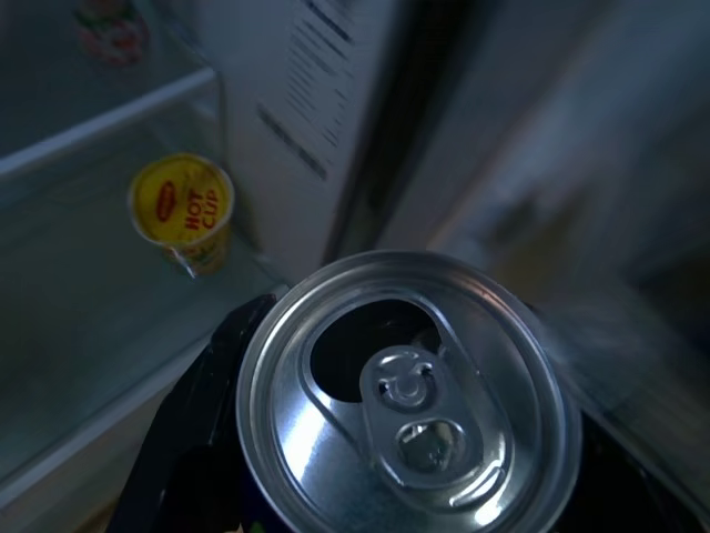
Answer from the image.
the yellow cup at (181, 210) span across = 10 centimeters
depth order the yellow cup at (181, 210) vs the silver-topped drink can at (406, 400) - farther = the yellow cup
